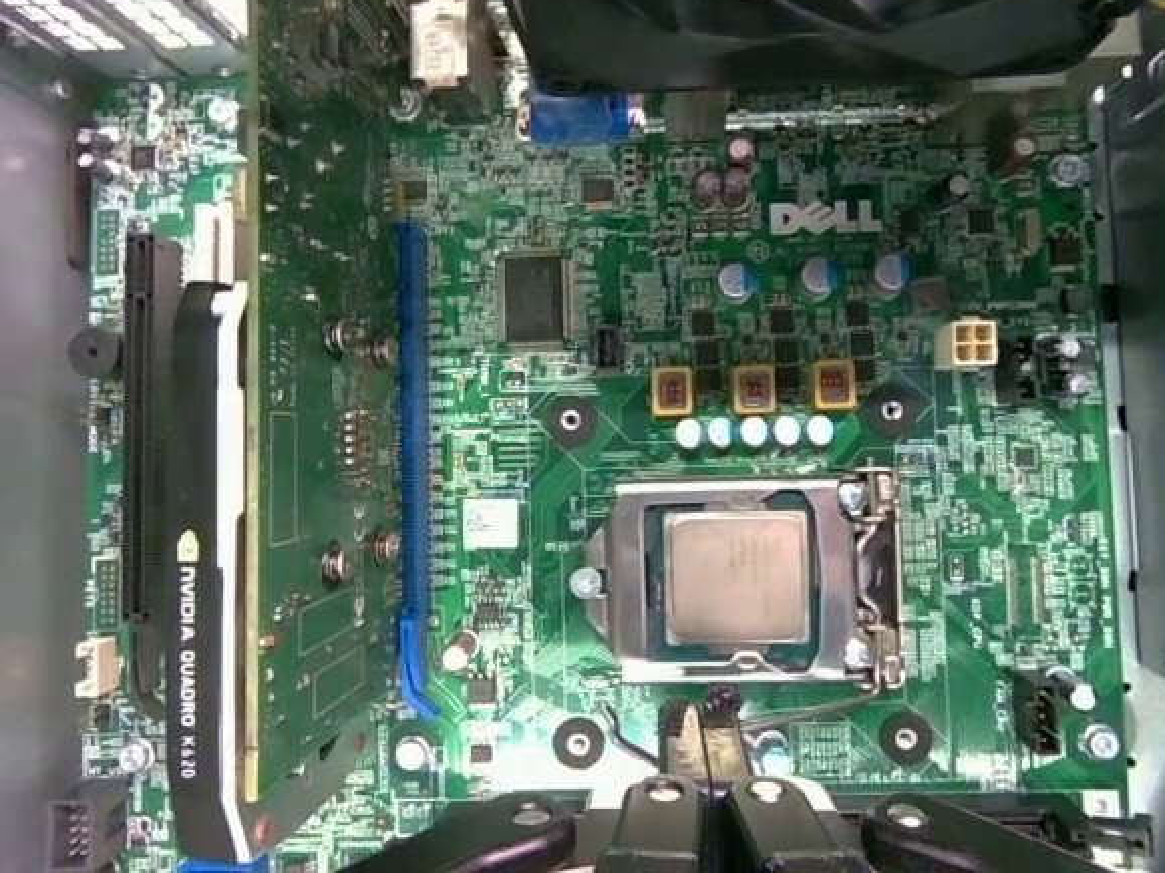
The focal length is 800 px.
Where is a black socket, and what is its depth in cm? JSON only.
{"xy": [640, 582], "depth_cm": 18.3}
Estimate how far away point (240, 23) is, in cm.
17.6
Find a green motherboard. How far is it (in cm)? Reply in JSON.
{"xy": [604, 308], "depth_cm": 19.0}
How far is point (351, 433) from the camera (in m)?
0.150
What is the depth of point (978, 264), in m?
0.187
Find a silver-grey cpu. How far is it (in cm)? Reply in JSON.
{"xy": [739, 578], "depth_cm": 18.0}
